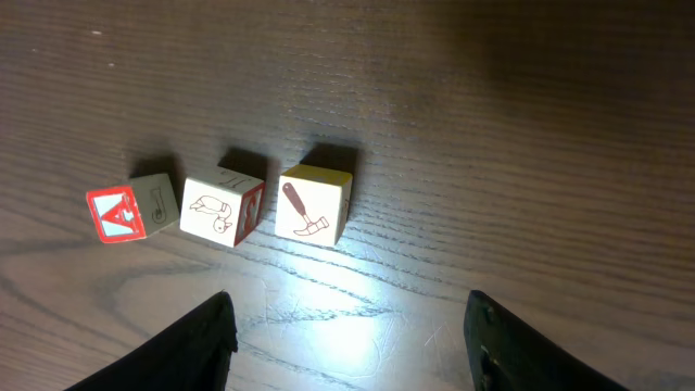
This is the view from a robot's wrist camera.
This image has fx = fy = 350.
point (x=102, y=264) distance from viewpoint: 23 centimetres
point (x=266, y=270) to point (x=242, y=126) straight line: 9 centimetres
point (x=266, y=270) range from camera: 21 centimetres
